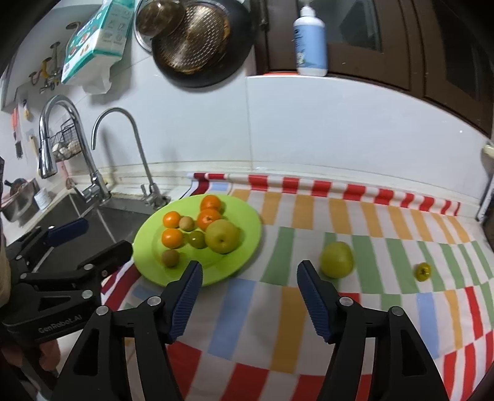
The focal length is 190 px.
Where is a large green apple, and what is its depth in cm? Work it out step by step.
Location: (222, 234)
Edges: (208, 226), (236, 247)
Size in pixels = √((236 − 208)² + (247 − 226)²) = 35 px
Physical size ≈ 4.9 cm
Depth = focal length × physical size ÷ size in pixels = 190 × 4.9 ÷ 35 = 26.6 cm
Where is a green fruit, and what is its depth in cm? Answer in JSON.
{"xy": [337, 256], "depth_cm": 21.3}
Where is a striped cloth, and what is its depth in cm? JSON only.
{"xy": [249, 343], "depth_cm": 17.3}
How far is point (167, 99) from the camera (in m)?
0.36
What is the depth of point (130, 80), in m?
0.34
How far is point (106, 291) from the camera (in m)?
0.22
